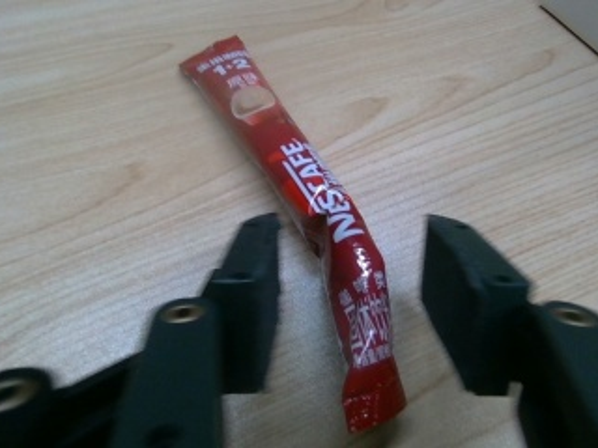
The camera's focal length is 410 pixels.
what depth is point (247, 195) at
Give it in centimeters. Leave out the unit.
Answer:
13.1
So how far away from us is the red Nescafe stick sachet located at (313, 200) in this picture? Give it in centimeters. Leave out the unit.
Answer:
9.5
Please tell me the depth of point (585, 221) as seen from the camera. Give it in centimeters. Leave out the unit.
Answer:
12.7
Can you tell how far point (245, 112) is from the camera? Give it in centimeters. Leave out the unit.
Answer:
12.9
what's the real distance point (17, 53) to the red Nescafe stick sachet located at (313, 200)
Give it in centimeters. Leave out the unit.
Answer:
15.2
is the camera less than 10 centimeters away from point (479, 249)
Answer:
yes
